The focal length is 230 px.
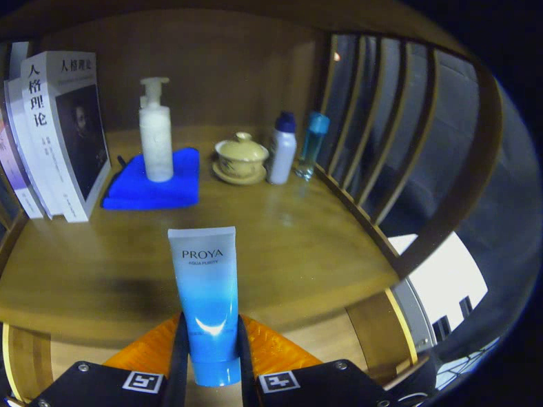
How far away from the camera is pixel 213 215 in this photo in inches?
11.20

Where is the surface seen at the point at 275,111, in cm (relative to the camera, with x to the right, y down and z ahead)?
(1.8, -20.4, 41.1)

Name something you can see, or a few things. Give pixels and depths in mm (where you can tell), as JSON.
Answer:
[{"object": "slim blue bottle", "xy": [312, 144], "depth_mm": 386}, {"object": "folded blue cloth", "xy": [153, 196], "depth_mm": 269}, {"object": "open drawer", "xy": [40, 362]}, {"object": "saucer", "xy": [238, 180], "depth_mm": 342}, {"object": "wooden countertop", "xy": [95, 269], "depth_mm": 172}, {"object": "white pump bottle", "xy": [156, 135], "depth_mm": 252}]

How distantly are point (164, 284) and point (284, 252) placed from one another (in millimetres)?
140

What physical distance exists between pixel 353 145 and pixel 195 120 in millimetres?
276

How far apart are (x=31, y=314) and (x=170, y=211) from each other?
232 millimetres

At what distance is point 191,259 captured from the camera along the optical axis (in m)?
0.10

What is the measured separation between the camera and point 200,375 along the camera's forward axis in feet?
0.30

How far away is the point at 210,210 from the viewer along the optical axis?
293 mm

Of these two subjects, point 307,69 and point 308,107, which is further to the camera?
point 308,107

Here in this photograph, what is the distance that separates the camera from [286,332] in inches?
10.73

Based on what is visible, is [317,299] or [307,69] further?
[307,69]

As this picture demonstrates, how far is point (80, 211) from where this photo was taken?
0.21 meters

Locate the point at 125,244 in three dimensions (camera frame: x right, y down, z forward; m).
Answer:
(-0.162, 0.051, 0.211)

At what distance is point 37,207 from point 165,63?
1.049 feet

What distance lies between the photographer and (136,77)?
0.26 meters

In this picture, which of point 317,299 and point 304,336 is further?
point 304,336

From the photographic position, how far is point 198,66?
0.29 meters
